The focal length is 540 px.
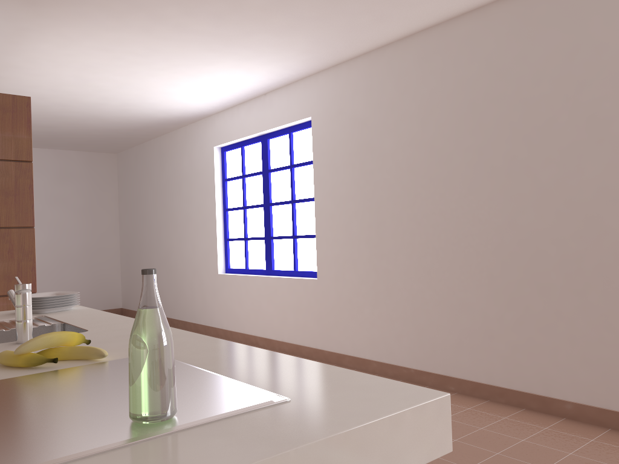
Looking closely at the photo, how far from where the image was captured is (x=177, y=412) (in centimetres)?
85

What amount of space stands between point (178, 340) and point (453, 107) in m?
2.71

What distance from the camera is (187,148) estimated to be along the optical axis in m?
6.53

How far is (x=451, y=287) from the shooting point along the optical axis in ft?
11.9

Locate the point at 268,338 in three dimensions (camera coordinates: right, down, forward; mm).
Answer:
(-402, 1046, 5285)

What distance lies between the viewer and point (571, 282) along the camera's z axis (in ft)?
9.85

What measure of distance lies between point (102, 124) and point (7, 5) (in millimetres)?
3207

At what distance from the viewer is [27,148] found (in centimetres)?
325

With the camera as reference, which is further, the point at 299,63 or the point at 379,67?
the point at 299,63

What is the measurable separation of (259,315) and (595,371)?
3.24 m

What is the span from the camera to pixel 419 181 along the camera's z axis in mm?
3808

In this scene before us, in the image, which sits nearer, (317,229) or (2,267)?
(2,267)

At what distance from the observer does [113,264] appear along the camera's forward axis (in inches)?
325

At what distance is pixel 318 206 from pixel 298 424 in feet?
12.8

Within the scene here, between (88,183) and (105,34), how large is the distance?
488 centimetres

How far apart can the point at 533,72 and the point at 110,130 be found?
5.14 metres

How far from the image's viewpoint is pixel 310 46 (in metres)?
3.99

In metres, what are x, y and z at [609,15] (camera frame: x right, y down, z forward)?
(1.58, -1.14, 2.82)

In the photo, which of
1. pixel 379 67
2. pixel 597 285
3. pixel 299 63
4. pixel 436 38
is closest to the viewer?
pixel 597 285

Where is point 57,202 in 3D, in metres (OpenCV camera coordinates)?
(-3.66, -0.42, 7.77)

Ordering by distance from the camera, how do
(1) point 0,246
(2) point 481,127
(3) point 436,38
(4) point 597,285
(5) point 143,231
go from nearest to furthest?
(4) point 597,285
(1) point 0,246
(2) point 481,127
(3) point 436,38
(5) point 143,231

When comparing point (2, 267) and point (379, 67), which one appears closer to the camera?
point (2, 267)

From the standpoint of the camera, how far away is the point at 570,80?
9.79 ft
